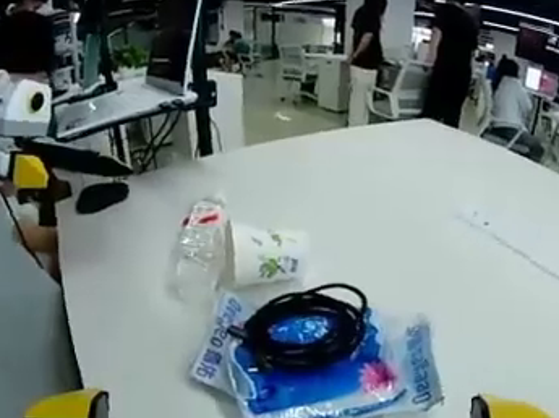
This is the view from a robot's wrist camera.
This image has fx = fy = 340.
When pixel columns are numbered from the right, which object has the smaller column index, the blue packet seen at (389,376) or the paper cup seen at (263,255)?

the blue packet

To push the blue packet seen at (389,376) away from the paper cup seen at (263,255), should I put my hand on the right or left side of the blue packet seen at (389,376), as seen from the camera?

left

